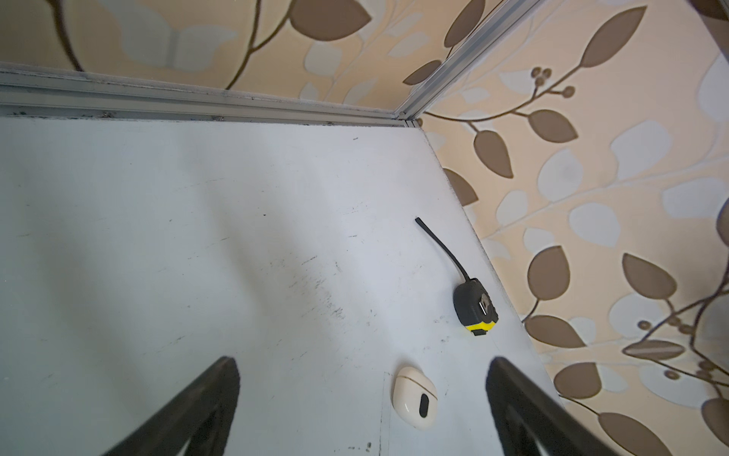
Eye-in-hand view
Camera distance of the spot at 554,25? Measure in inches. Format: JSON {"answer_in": 16.5}
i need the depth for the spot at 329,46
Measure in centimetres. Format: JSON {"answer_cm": 32.4}
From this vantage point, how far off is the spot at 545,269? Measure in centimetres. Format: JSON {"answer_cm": 51.5}
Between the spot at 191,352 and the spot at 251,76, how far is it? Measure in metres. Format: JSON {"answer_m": 0.281}
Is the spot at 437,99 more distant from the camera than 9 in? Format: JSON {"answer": true}
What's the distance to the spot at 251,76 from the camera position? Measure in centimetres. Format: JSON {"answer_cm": 30.3}
